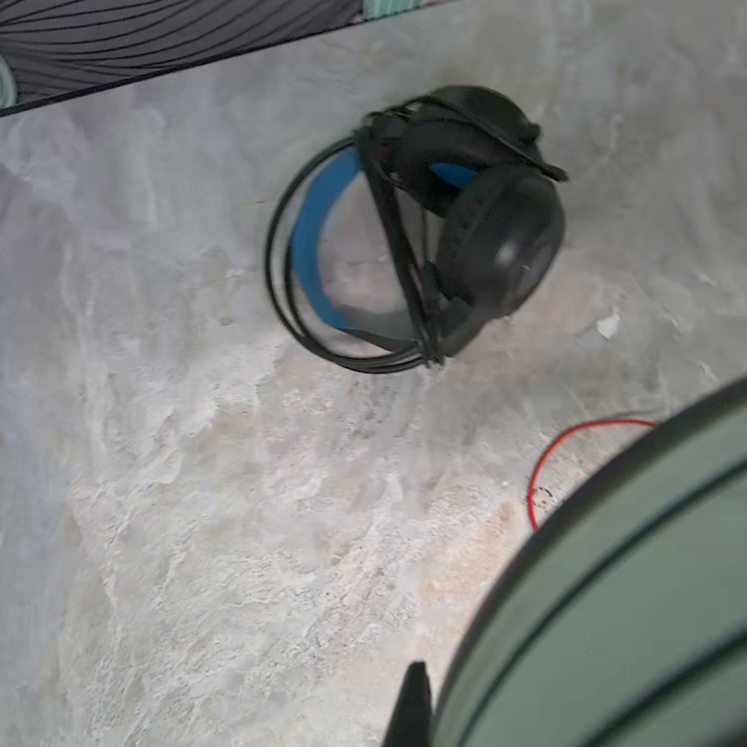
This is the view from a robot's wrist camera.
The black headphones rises 4 inches from the table.
